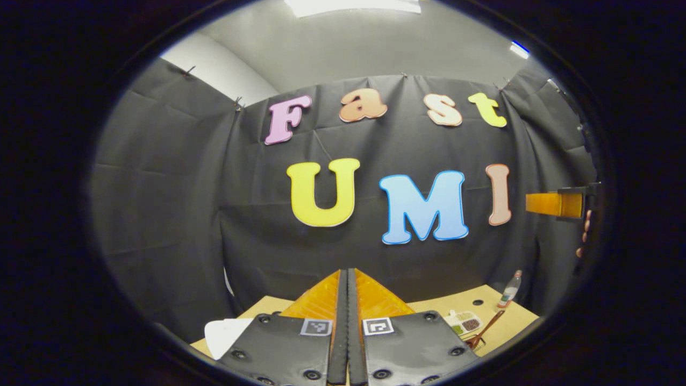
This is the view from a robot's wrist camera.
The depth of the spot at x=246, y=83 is 1.439 m.
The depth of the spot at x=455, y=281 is 0.573 m.
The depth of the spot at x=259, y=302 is 0.653 m.
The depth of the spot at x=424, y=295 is 0.605 m.
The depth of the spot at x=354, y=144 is 0.771 m.
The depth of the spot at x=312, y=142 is 0.827 m.
